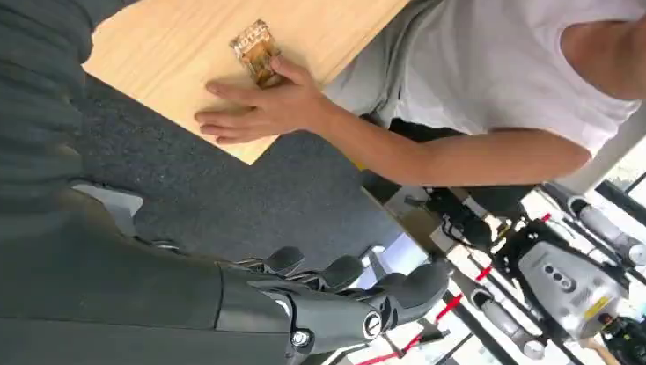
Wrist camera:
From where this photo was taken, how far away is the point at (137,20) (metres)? 0.393 m
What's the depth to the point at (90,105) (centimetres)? 120.1 cm
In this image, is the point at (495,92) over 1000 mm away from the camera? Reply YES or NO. NO
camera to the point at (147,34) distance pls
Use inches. 16.0 in
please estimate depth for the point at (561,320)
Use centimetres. 146.3 cm
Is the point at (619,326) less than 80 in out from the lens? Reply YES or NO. YES
